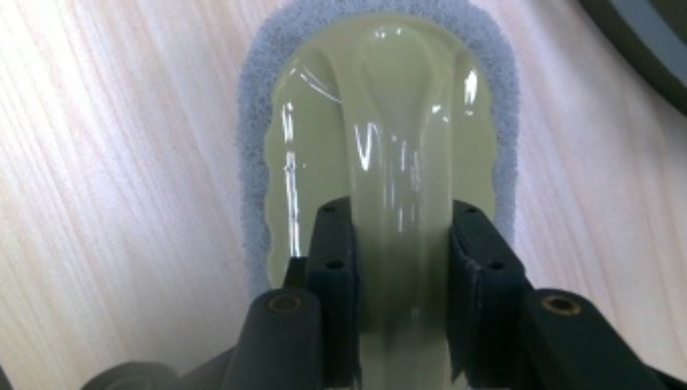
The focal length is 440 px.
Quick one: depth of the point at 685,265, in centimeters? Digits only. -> 15.4
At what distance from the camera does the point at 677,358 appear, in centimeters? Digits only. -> 16.0
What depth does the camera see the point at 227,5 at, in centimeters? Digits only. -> 14.8
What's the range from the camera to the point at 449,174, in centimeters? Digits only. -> 9.2
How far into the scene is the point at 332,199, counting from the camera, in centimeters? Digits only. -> 11.4
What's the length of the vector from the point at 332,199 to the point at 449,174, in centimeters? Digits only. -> 3.4
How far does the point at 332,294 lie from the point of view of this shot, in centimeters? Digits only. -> 7.6
